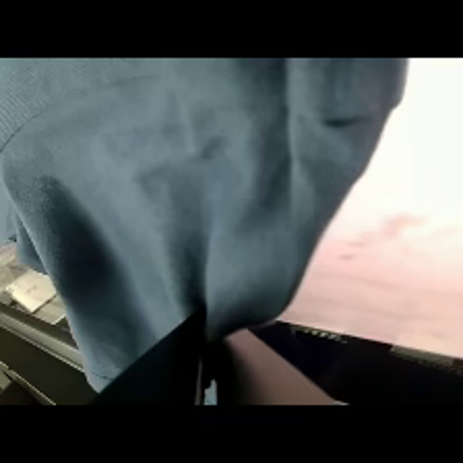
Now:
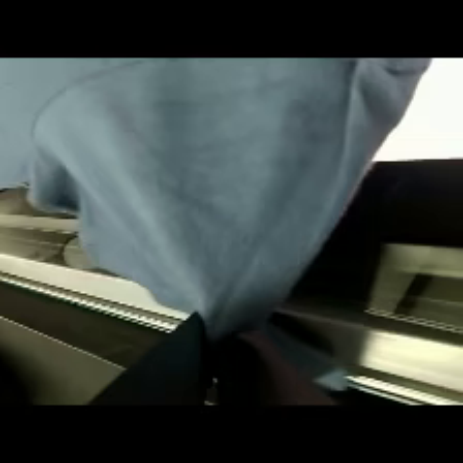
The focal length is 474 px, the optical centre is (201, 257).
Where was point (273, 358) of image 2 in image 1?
on the gripper
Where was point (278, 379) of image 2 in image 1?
on the gripper
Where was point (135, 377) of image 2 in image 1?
on the gripper
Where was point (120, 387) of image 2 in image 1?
on the gripper
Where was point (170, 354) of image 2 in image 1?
on the gripper
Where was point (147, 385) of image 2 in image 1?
on the gripper
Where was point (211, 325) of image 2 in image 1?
on the gripper
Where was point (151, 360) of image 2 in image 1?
on the gripper
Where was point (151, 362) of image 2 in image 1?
on the gripper
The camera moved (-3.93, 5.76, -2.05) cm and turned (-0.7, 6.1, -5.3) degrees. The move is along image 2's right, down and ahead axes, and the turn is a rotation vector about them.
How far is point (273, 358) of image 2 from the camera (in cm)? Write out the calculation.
Same point in image 1: it moves with the camera, so can't triangulate
Estimated depth ≈ 12.2 cm
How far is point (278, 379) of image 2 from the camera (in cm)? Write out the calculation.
Same point in image 1: it moves with the camera, so can't triangulate
Estimated depth ≈ 11.0 cm
